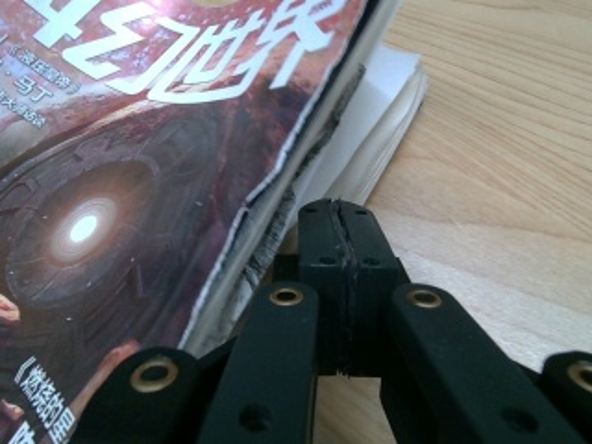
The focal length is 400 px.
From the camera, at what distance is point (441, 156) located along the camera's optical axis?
0.434 ft

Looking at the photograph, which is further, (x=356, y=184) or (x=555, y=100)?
(x=555, y=100)

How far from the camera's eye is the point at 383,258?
0.078 metres

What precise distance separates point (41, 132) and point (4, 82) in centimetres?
3.8

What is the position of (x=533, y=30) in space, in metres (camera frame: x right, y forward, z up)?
(0.095, 0.158, 0.076)

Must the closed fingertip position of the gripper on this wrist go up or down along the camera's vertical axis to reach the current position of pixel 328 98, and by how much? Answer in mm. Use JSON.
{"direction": "up", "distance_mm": 35}

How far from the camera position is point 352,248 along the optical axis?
0.269 feet

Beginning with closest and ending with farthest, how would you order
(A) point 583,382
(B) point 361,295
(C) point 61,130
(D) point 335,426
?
(A) point 583,382 < (B) point 361,295 < (D) point 335,426 < (C) point 61,130

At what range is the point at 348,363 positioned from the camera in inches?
3.06

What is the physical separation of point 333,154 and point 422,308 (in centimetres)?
5.3

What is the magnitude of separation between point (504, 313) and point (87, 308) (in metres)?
0.101

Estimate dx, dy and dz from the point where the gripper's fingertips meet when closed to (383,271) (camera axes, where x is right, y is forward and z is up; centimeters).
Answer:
(0.7, -3.8, -0.3)

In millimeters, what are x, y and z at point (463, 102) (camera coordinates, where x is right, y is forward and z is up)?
(60, 143, 43)

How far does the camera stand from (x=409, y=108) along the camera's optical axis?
13.6 centimetres

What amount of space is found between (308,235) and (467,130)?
83 millimetres

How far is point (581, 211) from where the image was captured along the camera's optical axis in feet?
0.382

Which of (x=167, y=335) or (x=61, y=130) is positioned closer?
(x=167, y=335)

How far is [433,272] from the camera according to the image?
112 millimetres

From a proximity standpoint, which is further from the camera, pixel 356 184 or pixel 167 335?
pixel 356 184

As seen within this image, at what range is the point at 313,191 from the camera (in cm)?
10.6

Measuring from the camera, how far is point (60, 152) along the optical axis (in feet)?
0.384

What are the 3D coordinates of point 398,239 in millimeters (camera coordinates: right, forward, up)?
(30, 119, -5)

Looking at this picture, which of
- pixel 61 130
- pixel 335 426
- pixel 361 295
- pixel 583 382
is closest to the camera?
pixel 583 382

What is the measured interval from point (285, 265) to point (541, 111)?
4.35 inches

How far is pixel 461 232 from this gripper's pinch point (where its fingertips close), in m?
0.039

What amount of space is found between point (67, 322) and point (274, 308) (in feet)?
0.158

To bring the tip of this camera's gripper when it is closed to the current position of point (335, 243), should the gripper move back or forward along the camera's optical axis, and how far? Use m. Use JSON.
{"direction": "back", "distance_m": 0.028}
